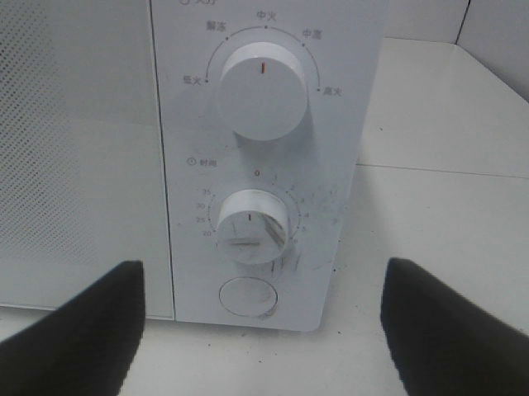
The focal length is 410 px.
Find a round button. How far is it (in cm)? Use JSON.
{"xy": [250, 297], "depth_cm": 25.3}
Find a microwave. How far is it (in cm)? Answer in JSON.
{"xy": [180, 134], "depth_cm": 19.4}
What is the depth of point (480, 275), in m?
0.352
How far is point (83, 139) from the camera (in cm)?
20.0
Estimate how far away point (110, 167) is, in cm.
20.7
